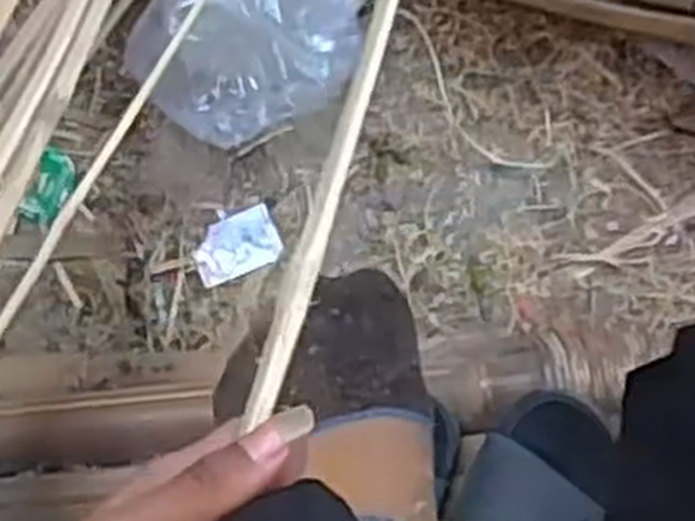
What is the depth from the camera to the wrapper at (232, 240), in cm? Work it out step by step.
Edge pixels: (194, 262), (277, 229)
Actual size across the line of sight ≈ 9.2 cm
Size in the image = √((277 - 194)² + (262 - 229)²) = 89 px
Focal length ≈ 1100 px
Depth = focal length · actual size / size in the image = 1100 · 9.2 / 89 = 113.7 cm
